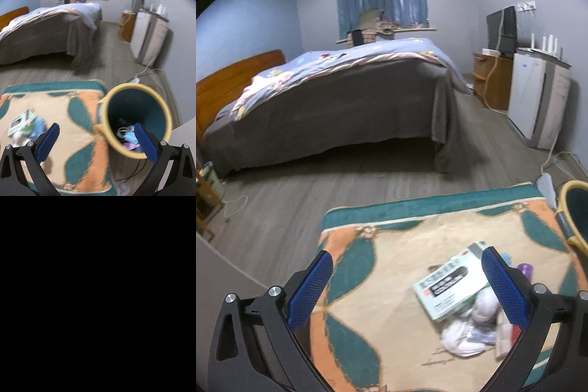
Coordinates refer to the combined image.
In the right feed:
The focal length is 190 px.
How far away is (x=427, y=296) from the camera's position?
0.233m

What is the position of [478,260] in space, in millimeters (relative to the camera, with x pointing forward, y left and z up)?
(242, -126, -96)

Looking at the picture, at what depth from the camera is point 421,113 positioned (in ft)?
2.198

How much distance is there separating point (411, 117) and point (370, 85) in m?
0.219

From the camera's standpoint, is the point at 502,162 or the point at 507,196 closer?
the point at 507,196

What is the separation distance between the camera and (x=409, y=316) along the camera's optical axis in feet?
0.774

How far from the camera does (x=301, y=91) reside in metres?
0.689

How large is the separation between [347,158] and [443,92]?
1.978 ft

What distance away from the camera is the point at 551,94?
60.6cm

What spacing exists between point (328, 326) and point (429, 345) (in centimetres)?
15.8

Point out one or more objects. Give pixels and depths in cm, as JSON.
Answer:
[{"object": "power strip", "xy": [546, 184], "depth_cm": 58.6}, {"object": "wooden cabinet", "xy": [493, 81], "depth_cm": 114.5}, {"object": "bed", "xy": [335, 102], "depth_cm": 70.8}, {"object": "white appliance", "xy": [539, 102], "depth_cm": 67.3}]

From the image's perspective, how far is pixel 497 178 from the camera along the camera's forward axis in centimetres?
72.9

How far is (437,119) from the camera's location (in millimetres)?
646

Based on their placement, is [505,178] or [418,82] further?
[505,178]

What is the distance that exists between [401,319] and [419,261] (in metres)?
0.106

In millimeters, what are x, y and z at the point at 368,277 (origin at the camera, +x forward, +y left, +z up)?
(291, 42, -137)

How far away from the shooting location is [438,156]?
0.776 meters

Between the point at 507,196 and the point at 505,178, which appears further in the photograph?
the point at 505,178
